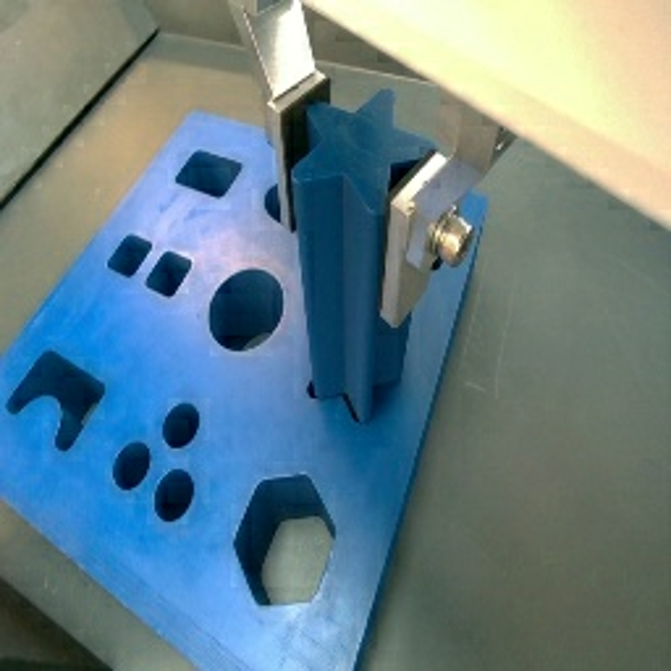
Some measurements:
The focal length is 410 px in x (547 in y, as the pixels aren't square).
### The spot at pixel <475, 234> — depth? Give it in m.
About 0.233 m

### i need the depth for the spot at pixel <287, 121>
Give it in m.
About 0.126 m

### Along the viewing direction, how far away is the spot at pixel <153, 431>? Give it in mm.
About 200 mm

